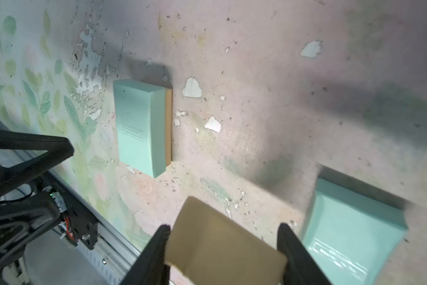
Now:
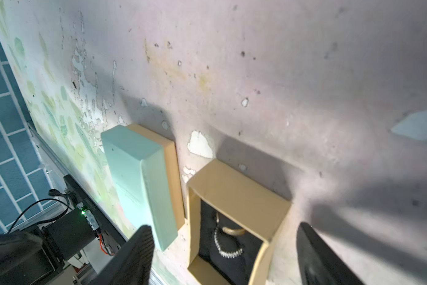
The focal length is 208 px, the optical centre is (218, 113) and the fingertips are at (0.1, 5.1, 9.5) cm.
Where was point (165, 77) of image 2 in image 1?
[171, 39]
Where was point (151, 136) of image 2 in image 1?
[154, 85]
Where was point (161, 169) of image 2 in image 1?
[162, 106]
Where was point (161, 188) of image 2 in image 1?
[160, 122]
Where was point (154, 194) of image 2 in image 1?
[155, 124]
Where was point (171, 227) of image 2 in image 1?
[162, 160]
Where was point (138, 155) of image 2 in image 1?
[148, 89]
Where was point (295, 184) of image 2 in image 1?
[255, 100]
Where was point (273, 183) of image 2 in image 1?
[242, 104]
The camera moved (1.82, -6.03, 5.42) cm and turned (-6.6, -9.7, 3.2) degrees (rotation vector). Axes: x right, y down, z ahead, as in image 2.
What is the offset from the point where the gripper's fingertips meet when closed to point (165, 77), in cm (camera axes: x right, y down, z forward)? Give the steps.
Same point in image 1: (171, 39)
Lens distortion: small, but non-square pixels can throw off triangulation
Depth ≈ 12.7 cm
Right of the camera = (x − centre x) × depth / focal length = (165 − 218) × 12.7 / 208 = -3.2 cm
Down from the camera = (y − centre y) × depth / focal length = (77 − 113) × 12.7 / 208 = -2.2 cm
From the fingertips = (right, down, depth) − fingertips = (-3.2, -2.2, 12.7) − (0.1, 5.1, 9.5) = (-3.3, -7.3, 3.2) cm
Would closing now pinch that exact spot? no
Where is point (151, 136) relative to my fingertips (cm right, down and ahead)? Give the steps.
Same point in image 1: (154, 85)
Lens distortion: small
Without the rotation = (154, 85) rotated by (6.6, 9.7, -3.2) degrees = (188, 64)
Disparity in y = 64 − 136 = -72 px
Pixels from centre = 64 − 113 = -49 px
Depth = (focal length × move down − pixels from centre × move ahead) / disparity = (208 × (-6.03) − (-49) × 5.42) / (-72) = (-1254.24 − (-265.58)) / (-72) = -988.66 / (-72) = 13.7 cm
Right of the camera = (x − centre x) × depth / focal length = (151 − 218) × 13.7 / 208 = -4.4 cm
Down from the camera = (y − centre y) × depth / focal length = (136 − 113) × 13.7 / 208 = 1.5 cm
From the fingertips = (right, down, depth) − fingertips = (-4.4, 1.5, 13.7) − (0.1, 5.1, 9.5) = (-4.5, -3.6, 4.2) cm
Would closing now pinch that exact spot? no
